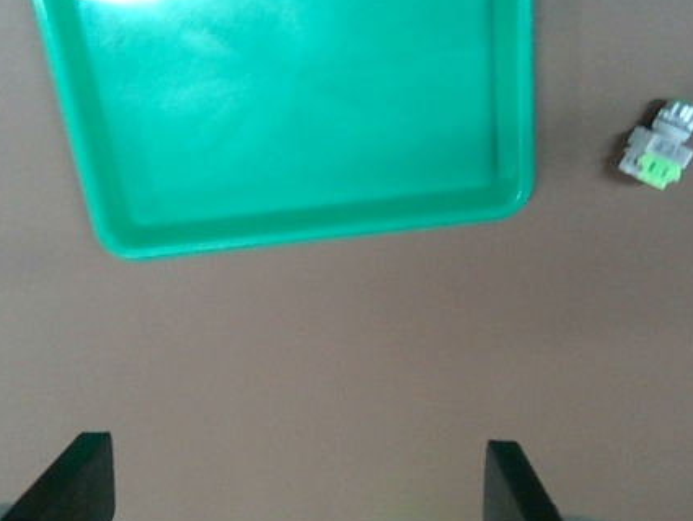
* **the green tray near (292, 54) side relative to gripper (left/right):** Left
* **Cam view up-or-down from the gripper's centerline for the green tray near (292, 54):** Up
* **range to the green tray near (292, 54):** 46 cm
